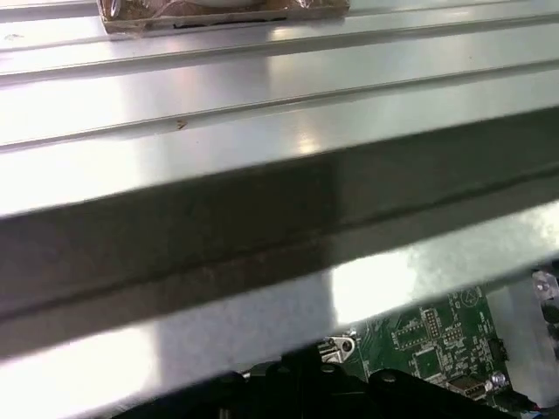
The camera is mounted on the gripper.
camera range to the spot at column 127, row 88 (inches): 8.2
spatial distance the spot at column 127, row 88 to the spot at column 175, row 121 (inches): 1.4
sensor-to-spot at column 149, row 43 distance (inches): 8.3
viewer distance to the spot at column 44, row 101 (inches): 7.8
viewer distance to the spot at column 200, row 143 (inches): 8.4
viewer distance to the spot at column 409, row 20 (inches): 10.1
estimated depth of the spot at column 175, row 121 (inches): 8.4
